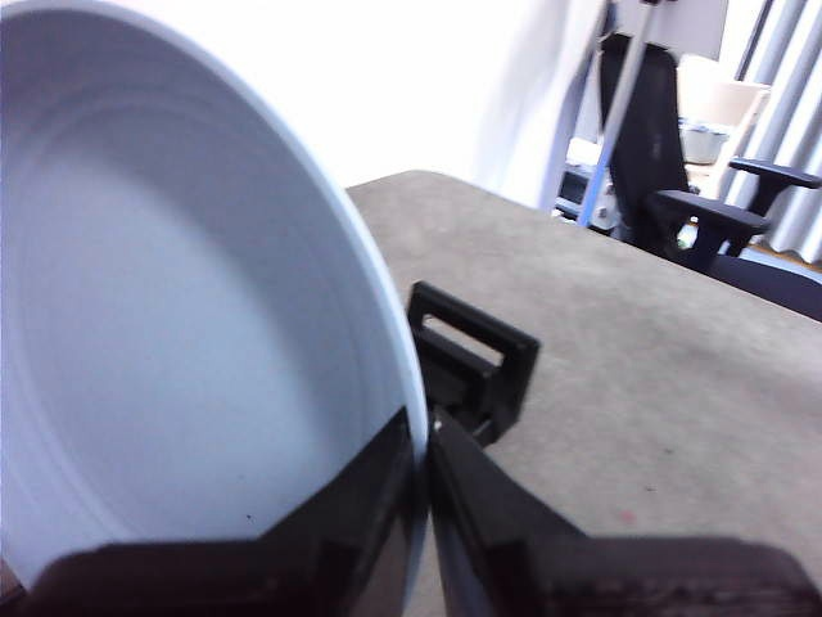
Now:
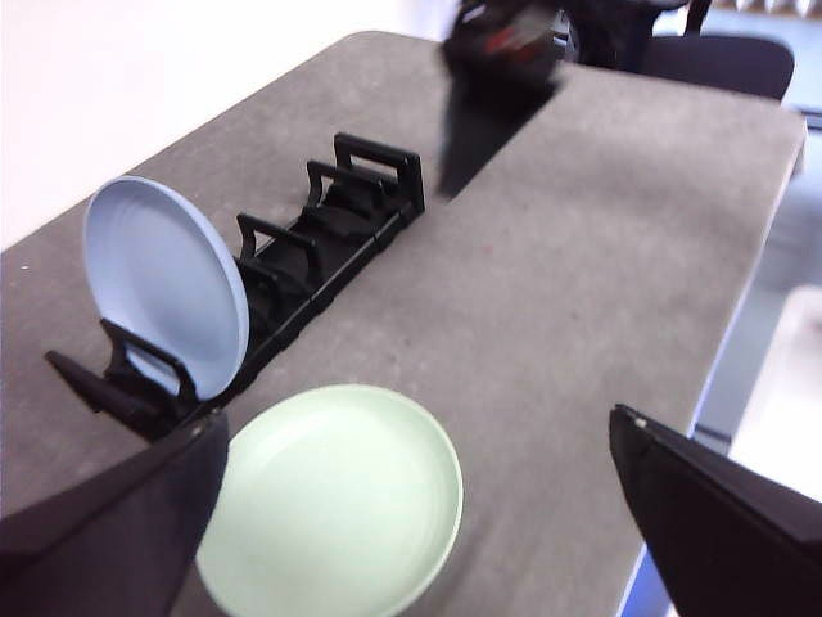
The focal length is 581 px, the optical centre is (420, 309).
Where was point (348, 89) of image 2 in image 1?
[409, 227]
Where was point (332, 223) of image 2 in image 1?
hidden
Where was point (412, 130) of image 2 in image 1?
[492, 295]
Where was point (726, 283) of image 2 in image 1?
out of view
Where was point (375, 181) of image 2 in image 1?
[480, 372]
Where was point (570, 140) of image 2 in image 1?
[705, 363]
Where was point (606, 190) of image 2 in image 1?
[779, 453]
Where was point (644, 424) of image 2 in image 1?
on the gripper
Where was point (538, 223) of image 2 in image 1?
[696, 485]
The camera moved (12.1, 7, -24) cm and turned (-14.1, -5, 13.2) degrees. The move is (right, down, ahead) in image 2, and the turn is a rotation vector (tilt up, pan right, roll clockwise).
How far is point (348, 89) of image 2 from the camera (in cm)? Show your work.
In image 1: (409, 227)
Lens distortion: small
Without the rotation = (409, 227) rotated by (14.1, 5, -13.2) degrees = (424, 73)
Shift in x = 424 - 348 = 76 px
Pixels from centre = 424 - 420 = 4 px
Depth = (focal length * move right - pixels from centre * move ahead) / shift = (581 * 12.1 - 4 * (-24)) / 76 = (7030.1 - (-96)) / 76 = 7126.1 / 76 = 93.8 cm
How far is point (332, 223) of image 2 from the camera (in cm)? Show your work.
In image 1: hidden, so can't triangulate
Estimated depth: about 67.5 cm
